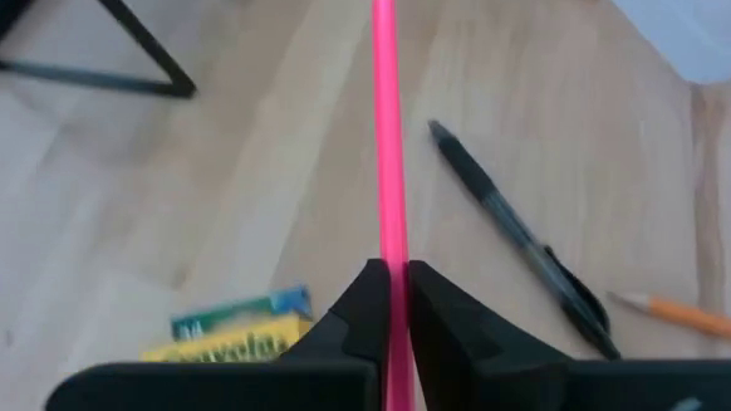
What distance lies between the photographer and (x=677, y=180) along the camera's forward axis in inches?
7.55

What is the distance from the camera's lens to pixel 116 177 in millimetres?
245

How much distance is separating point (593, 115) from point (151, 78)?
27.9cm

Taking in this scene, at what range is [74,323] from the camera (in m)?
0.206

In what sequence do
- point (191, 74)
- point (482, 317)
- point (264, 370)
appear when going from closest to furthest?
1. point (264, 370)
2. point (482, 317)
3. point (191, 74)

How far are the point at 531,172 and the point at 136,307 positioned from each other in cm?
21.2

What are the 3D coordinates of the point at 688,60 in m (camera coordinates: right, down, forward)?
(0.165, -0.074, 0.207)

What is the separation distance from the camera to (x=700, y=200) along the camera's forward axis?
7.33 inches

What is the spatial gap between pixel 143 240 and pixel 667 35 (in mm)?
308

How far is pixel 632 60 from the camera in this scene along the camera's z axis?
0.225m

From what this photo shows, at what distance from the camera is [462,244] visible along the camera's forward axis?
0.194 meters

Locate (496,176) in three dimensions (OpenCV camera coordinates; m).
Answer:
(0.067, -0.015, 0.207)

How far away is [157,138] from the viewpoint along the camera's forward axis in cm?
25.4

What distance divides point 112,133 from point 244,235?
0.128 metres

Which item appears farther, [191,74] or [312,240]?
[191,74]

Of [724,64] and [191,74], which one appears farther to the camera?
[191,74]

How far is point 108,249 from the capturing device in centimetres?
22.3

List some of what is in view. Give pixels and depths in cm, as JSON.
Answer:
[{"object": "pink pen", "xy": [387, 169], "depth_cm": 11.3}, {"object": "counter", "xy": [210, 194], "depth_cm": 22.9}]
